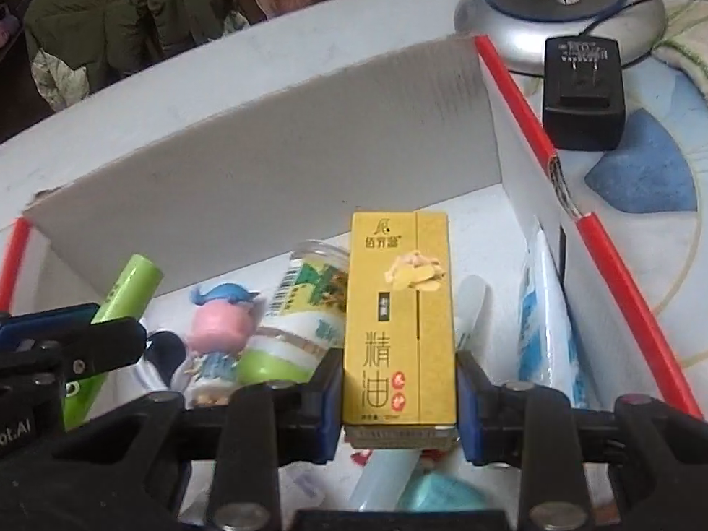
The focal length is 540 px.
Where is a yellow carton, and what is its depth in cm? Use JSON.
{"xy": [398, 313], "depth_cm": 14.0}
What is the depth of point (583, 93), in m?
0.305
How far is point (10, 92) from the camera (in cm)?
279.6
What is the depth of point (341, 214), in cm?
32.0
